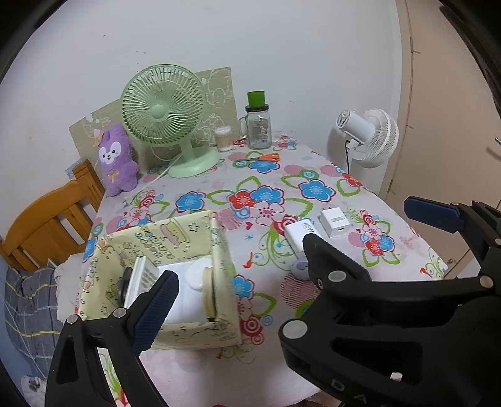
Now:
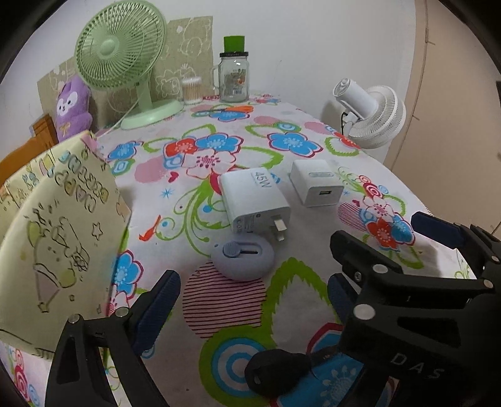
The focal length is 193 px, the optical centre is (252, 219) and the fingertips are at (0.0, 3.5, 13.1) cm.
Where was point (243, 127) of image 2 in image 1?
[279, 179]
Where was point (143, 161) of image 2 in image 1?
[216, 212]
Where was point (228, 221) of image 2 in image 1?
[293, 251]
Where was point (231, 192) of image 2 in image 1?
[294, 237]
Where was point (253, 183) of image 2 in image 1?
[304, 230]
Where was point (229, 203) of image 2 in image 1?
[294, 243]
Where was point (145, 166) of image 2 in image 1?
[220, 216]
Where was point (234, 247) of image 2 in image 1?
[302, 264]
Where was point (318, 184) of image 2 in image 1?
[337, 226]
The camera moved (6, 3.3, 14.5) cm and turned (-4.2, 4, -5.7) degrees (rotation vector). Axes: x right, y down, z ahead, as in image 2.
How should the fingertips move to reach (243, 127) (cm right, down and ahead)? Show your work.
Same point in image 1: (279, 179)
Lens distortion: too large to triangulate
Depth by eye ~ 30.1 cm
Right of the camera ~ -1.6 cm
Down from the camera ~ -15.5 cm
From the fingertips = (right, down, depth) - fingertips = (-1.6, -15.5, 30.1) - (0.0, 3.5, 13.1) = (-1.6, -19.0, 17.0) cm
Between the fingers? no
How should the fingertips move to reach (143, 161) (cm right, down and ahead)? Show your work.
Same point in image 1: (216, 212)
Lens distortion: too large to triangulate
Depth by eye ~ 23.6 cm
Right of the camera ~ -15.6 cm
Down from the camera ~ -8.3 cm
From the fingertips = (right, down, depth) - fingertips = (-15.6, -8.3, 23.6) - (0.0, 3.5, 13.1) = (-15.6, -11.8, 10.5) cm
Between the fingers? no
